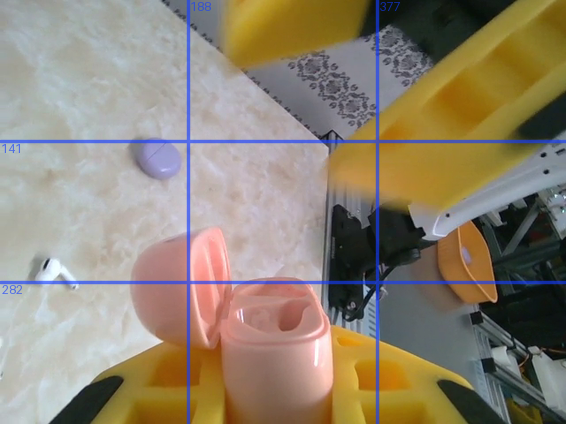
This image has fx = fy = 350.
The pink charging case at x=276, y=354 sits 55 millimeters from the camera.
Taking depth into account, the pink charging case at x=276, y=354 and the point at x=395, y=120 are 51 millimeters apart.
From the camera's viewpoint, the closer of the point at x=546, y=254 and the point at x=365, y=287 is the point at x=365, y=287.
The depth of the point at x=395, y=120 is 71 millimeters.
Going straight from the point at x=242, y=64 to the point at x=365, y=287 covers 535 millimeters.
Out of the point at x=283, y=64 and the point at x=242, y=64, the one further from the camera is the point at x=283, y=64.
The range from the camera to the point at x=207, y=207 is 425 millimeters.
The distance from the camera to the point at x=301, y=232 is 530 millimeters.
